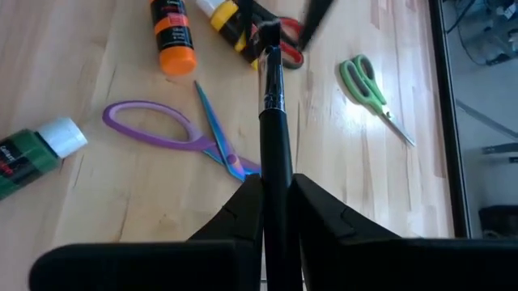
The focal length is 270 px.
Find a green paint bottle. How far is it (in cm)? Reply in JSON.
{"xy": [33, 149], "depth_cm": 17.5}
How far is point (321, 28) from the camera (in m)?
0.395
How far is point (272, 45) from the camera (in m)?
0.138
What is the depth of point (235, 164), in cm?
27.5
